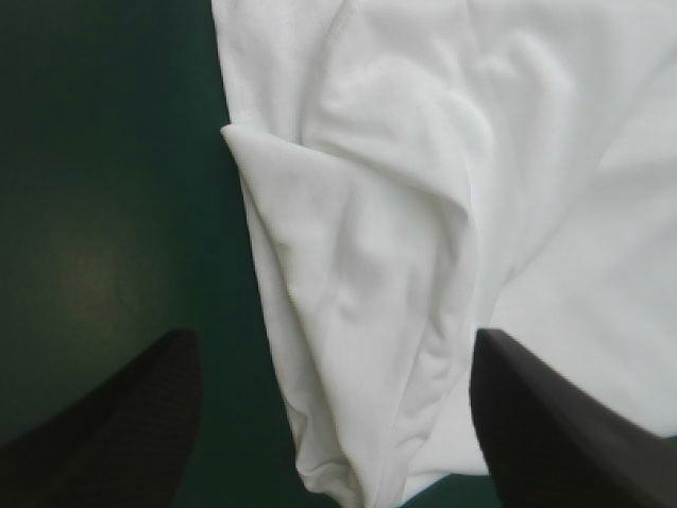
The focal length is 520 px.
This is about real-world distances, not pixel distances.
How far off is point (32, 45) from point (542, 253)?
0.846 ft

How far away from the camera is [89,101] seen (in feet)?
0.772

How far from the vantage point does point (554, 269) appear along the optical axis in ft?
0.880

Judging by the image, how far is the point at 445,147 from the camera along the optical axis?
0.835ft

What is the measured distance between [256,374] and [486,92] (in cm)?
17.7

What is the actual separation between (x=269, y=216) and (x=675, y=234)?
0.675ft

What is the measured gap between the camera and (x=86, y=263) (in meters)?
0.244

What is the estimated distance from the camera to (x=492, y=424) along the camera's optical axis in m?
0.108

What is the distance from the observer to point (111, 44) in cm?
23.3

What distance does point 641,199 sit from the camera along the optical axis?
0.879 feet

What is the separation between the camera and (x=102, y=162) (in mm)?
239

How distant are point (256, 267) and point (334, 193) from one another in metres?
0.051

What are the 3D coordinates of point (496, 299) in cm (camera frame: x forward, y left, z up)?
(26.5, -7.9, -2.2)

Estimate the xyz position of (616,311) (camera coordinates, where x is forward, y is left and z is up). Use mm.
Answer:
(273, -142, -29)

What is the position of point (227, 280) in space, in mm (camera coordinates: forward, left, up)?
(252, 53, -12)

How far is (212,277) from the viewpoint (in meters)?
0.251

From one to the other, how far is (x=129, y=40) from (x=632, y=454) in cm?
24.3
